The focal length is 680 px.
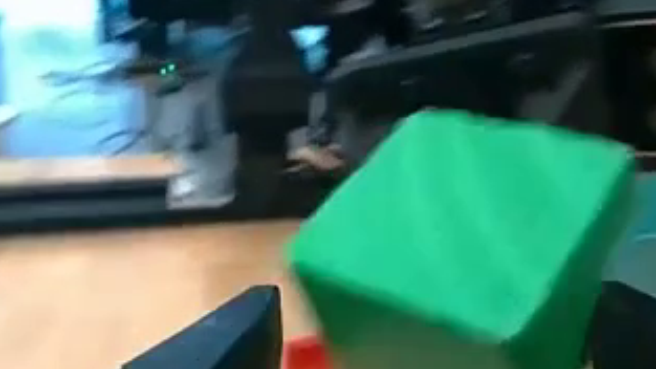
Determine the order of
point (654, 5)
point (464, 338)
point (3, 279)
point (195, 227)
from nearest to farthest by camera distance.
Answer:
point (464, 338), point (654, 5), point (3, 279), point (195, 227)

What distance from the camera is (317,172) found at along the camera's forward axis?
64.6cm

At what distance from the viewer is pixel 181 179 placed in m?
0.675

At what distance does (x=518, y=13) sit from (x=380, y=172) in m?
0.076

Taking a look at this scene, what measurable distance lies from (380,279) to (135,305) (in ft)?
1.514

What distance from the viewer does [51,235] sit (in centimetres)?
60.6

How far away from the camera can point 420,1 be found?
15.6cm

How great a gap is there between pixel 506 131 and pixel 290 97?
0.501 m

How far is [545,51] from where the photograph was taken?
0.144 metres

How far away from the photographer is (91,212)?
616mm

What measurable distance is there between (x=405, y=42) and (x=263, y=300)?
86 millimetres

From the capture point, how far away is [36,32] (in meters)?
4.146

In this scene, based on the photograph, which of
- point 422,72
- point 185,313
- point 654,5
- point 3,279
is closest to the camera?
point 422,72

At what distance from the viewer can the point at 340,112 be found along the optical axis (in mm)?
153

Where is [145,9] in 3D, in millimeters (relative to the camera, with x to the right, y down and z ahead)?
(-278, -269, 1074)

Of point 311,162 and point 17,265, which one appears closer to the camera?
point 17,265

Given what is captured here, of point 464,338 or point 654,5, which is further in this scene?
point 654,5

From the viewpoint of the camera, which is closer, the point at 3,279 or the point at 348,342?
the point at 348,342

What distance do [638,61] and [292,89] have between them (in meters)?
0.424

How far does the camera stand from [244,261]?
22.67 inches

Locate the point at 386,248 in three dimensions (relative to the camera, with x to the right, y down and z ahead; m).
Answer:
(0.008, 0.008, 0.087)

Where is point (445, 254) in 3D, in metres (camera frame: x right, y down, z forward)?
(0.015, 0.009, 0.083)

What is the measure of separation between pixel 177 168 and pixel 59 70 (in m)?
3.363
